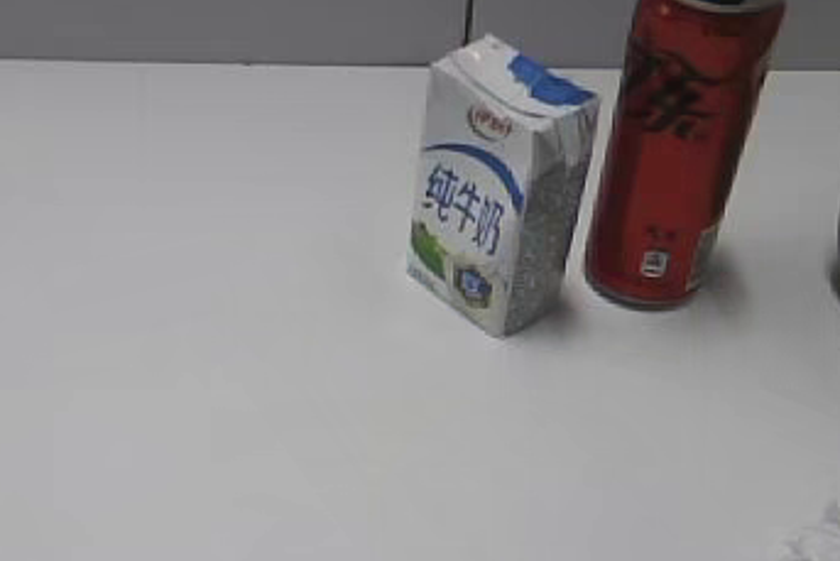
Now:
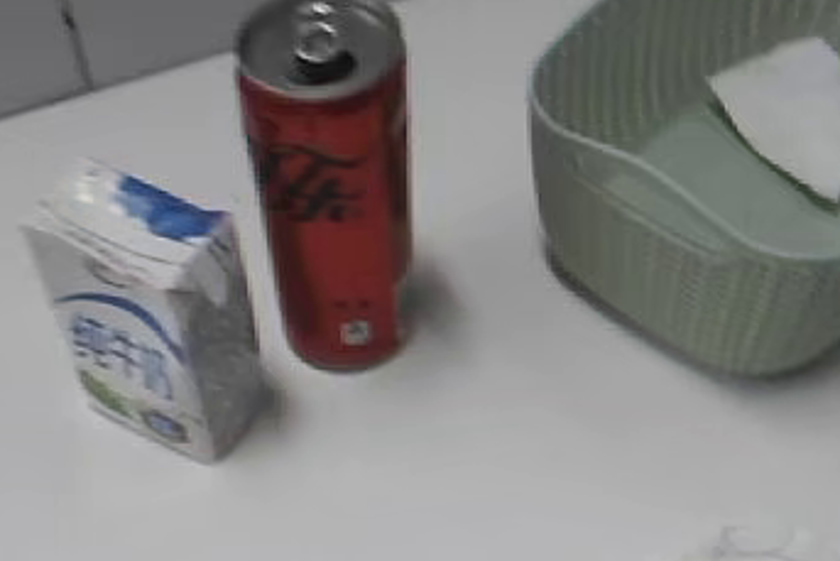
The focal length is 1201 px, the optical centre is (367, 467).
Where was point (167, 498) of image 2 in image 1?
[452, 351]
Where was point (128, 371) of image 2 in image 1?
[463, 224]
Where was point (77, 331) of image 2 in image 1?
[432, 182]
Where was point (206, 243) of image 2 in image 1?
[577, 111]
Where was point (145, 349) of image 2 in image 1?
[487, 202]
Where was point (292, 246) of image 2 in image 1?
[631, 160]
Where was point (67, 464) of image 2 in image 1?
[375, 307]
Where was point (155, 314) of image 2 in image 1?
[511, 165]
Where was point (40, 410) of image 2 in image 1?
[363, 266]
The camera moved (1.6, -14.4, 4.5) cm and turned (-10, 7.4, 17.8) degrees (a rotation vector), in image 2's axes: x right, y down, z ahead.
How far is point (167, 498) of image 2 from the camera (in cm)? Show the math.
Same point in image 1: (452, 351)
Lens distortion: small
With the camera's turn undone = (452, 351) rotated by (10, -7.4, -17.8) degrees = (225, 139)
Shift in y = 139 - 498 = -359 px
Pixels from centre = 139 - 467 = -328 px
Depth = (focal length * move down - pixels from centre * move ahead) / shift = (1201 * (-14.4) - (-328) * 4.5) / (-359) = (-17294.4 - (-1476)) / (-359) = -15818.4 / (-359) = 44.1 cm
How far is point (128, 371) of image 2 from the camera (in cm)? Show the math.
Same point in image 1: (463, 224)
Lens distortion: small
With the camera's turn undone = (463, 224) rotated by (10, -7.4, -17.8) degrees = (194, 3)
Shift in y = 3 - 371 = -368 px
Pixels from centre = 3 - 467 = -464 px
Depth = (focal length * move down - pixels from centre * move ahead) / shift = (1201 * (-14.4) - (-464) * 4.5) / (-368) = (-17294.4 - (-2088)) / (-368) = -15206.4 / (-368) = 41.3 cm
